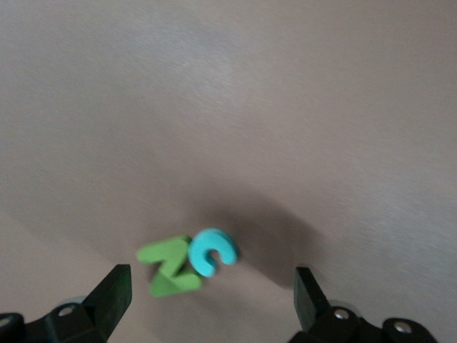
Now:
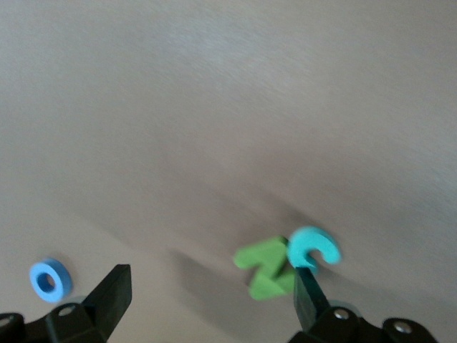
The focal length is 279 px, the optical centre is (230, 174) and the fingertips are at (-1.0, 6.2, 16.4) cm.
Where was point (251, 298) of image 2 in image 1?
[150, 295]
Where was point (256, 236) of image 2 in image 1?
[163, 234]
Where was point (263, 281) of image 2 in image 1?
[163, 278]
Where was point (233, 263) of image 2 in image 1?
[137, 259]
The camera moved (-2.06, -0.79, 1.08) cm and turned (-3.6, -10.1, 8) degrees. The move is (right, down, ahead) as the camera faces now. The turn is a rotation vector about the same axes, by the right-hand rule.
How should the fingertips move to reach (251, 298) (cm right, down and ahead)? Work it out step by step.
In image 1: (150, 295)
Lens distortion: small
With the camera's turn undone = (150, 295) rotated by (3.6, 10.1, -8) degrees = (218, 278)
Disparity in x = 218 − 251 = -33 px
Pixels from centre = 218 − 230 = -12 px
Depth = (focal length × move right − pixels from centre × move ahead) ÷ disparity = (279 × (-2.06) − (-12) × 1.08) ÷ (-33) = (-574.74 − (-12.96)) ÷ (-33) = -561.78 ÷ (-33) = 17.0 cm
Right of the camera = (x − centre x) × depth ÷ focal length = (251 − 230) × 17.0 ÷ 279 = 1.3 cm
Down from the camera = (y − centre y) × depth ÷ focal length = (298 − 174) × 17.0 ÷ 279 = 7.6 cm
From the fingertips = (right, down, depth) − fingertips = (1.3, 7.6, 17.0) − (-1.0, 6.2, 16.4) = (2.3, 1.4, 0.6) cm
Between the fingers? maybe
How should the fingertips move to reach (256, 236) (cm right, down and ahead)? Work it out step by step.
In image 1: (163, 234)
Lens distortion: small
With the camera's turn undone = (163, 234) rotated by (3.6, 10.1, -8) degrees = (221, 220)
Disparity in x = 221 − 256 = -35 px
Pixels from centre = 221 − 230 = -9 px
Depth = (focal length × move right − pixels from centre × move ahead) ÷ disparity = (279 × (-2.06) − (-9) × 1.08) ÷ (-35) = (-574.74 − (-9.72)) ÷ (-35) = -565.02 ÷ (-35) = 16.1 cm
Right of the camera = (x − centre x) × depth ÷ focal length = (256 − 230) × 16.1 ÷ 279 = 1.5 cm
Down from the camera = (y − centre y) × depth ÷ focal length = (236 − 174) × 16.1 ÷ 279 = 3.6 cm
From the fingertips = (right, down, depth) − fingertips = (1.5, 3.6, 16.1) − (-1.0, 6.2, 16.4) = (2.5, -2.6, -0.3) cm
Between the fingers? no
